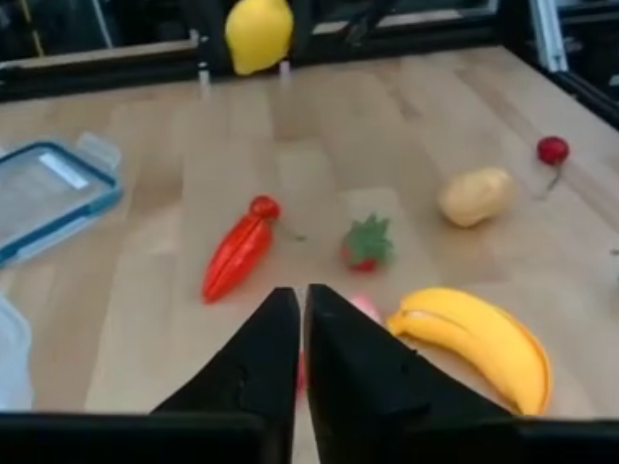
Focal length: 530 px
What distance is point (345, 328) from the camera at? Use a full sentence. The camera depth at point (345, 328) is 8.4 cm.
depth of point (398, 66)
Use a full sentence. Relative to the camera, point (398, 66) sits at a depth of 70.9 cm.
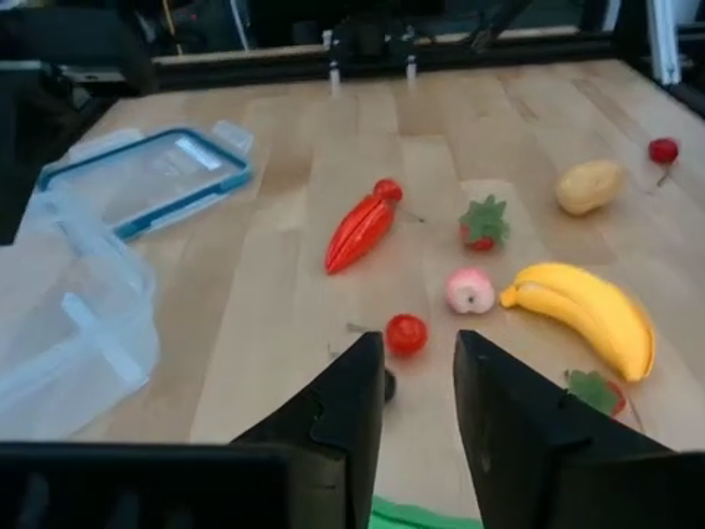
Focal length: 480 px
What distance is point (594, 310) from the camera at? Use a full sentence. The camera depth at point (594, 310) is 26.2 cm.
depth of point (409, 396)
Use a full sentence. Relative to the camera, point (409, 396) sits at a depth of 26.5 cm.
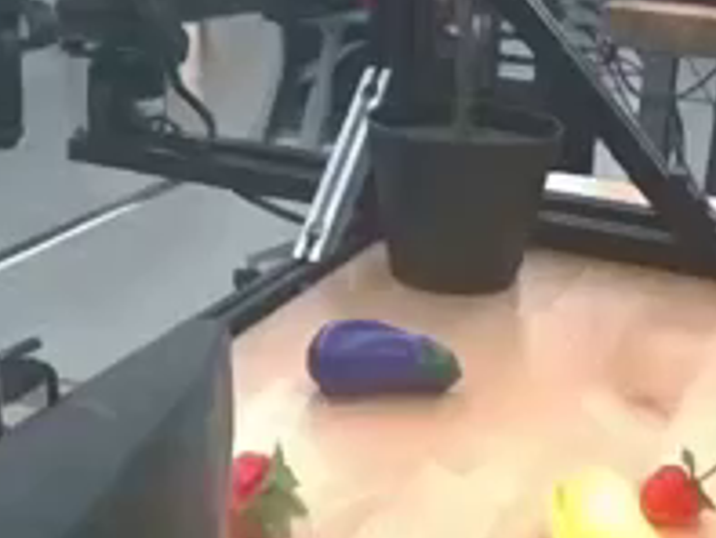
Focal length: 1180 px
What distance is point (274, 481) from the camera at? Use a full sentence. The camera depth at point (274, 481) is 45.6 cm.
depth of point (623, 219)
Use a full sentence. Relative to the camera, point (623, 219) sits at a depth of 79.8 cm.
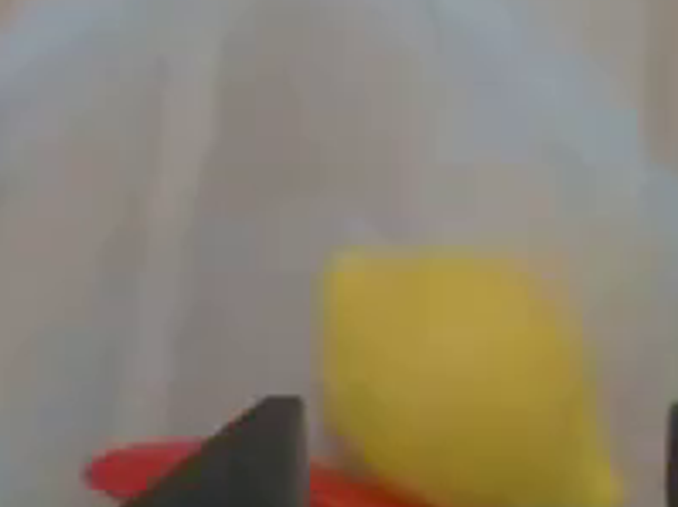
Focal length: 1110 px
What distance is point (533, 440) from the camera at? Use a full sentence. The camera depth at point (533, 440) is 18.2 cm.
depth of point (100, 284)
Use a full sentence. Relative to the camera, point (100, 284) sits at a depth of 22.5 cm.
